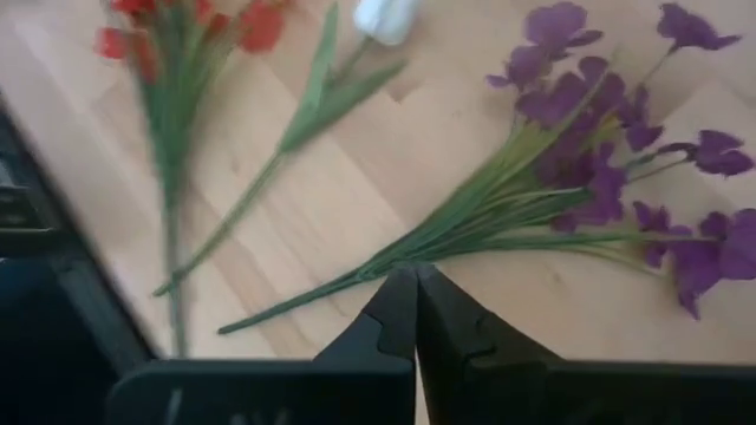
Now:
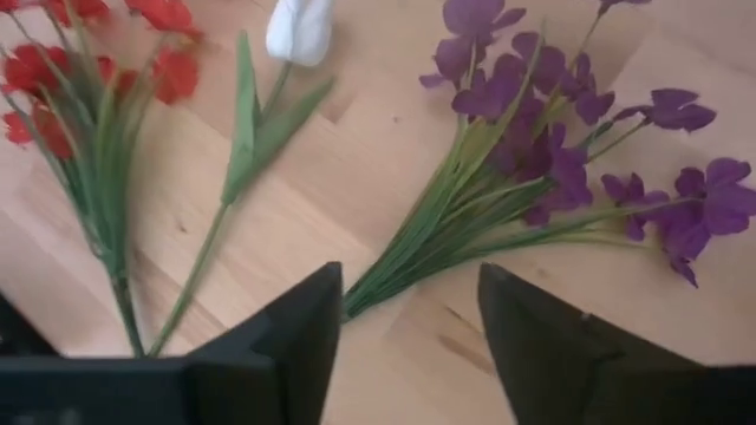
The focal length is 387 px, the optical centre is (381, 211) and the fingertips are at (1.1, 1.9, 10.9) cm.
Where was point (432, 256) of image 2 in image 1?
[459, 239]
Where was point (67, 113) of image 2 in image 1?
[163, 40]
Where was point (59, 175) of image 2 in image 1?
[138, 95]
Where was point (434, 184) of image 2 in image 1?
[477, 175]
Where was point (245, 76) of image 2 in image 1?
[326, 41]
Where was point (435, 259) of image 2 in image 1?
[462, 242]
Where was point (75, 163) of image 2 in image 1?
[156, 86]
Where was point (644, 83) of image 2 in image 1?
[695, 123]
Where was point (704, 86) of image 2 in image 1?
[749, 137]
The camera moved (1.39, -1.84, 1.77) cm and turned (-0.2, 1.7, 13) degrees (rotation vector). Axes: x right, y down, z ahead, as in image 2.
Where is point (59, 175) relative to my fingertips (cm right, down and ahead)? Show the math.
Same point in image 1: (138, 95)
Lens distortion: small
Without the rotation = (138, 95) rotated by (0.2, -1.7, -13) degrees = (101, 151)
Shift in x = 101 - 59 = 42 px
Pixels from centre = 101 - 381 = -280 px
Depth = (focal length * move right - pixels from centre * move ahead) / shift = (387 * 1.39 - (-280) * 1.77) / 42 = (537.93 - (-495.6)) / 42 = 1033.53 / 42 = 24.6 cm
Right of the camera ~ -20.8 cm
Down from the camera ~ -2.3 cm
From the fingertips = (right, down, depth) - fingertips = (-20.8, -2.3, 24.6) - (1.1, 1.9, 10.9) = (-21.9, -4.2, 13.7) cm
Between the fingers? no
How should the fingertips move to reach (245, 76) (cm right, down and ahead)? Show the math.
Same point in image 1: (326, 41)
Lens distortion: small
Without the rotation = (326, 41) rotated by (0.2, -1.7, -13) degrees = (277, 57)
Shift in x = 277 - 245 = 32 px
Pixels from centre = 277 - 381 = -104 px
Depth = (focal length * move right - pixels from centre * move ahead) / shift = (387 * 1.39 - (-104) * 1.77) / 32 = (537.93 - (-184.08)) / 32 = 722.01 / 32 = 22.6 cm
Right of the camera = (x - centre x) * depth / focal length = (245 - 381) * 22.6 / 387 = -7.9 cm
Down from the camera = (y - centre y) * depth / focal length = (76 - 211) * 22.6 / 387 = -7.9 cm
From the fingertips = (right, down, depth) - fingertips = (-7.9, -7.9, 22.6) - (1.1, 1.9, 10.9) = (-9.0, -9.8, 11.7) cm
Between the fingers? no
